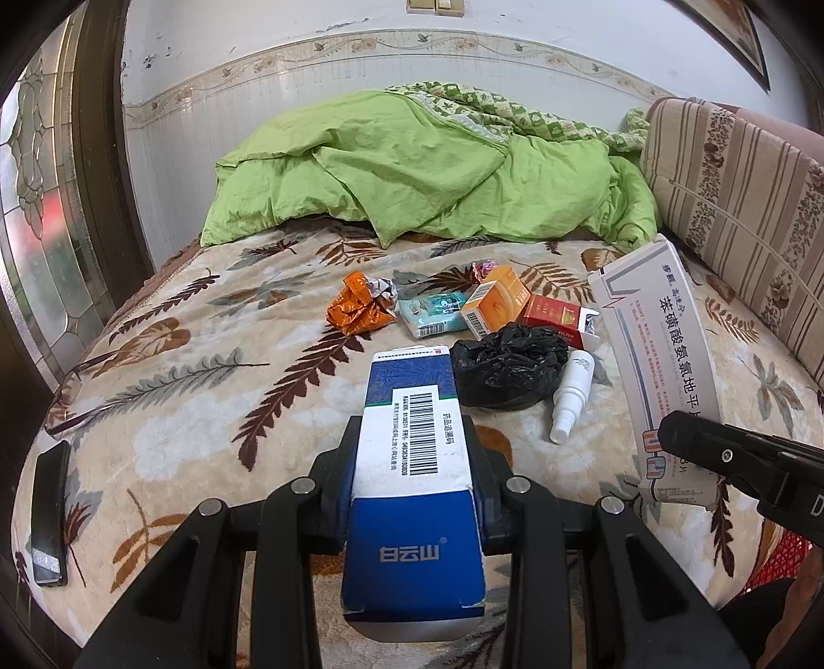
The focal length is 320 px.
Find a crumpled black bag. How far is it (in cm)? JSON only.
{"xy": [508, 366], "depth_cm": 23.1}
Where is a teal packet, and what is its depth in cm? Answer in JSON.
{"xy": [433, 314], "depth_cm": 32.8}
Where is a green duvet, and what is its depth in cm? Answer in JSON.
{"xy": [412, 170], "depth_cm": 51.4}
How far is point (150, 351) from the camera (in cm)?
30.8
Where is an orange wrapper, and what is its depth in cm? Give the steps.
Pixel: (358, 309)
Edges: (356, 334), (371, 278)
Size in pixels = √((371 − 356)² + (334 − 278)²) = 58 px
True size ≈ 5.9 cm
Distance from the camera = focal length × true size / size in pixels = 320 × 5.9 / 58 = 32.6 cm
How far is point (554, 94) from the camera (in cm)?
69.3
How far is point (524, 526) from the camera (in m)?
0.063
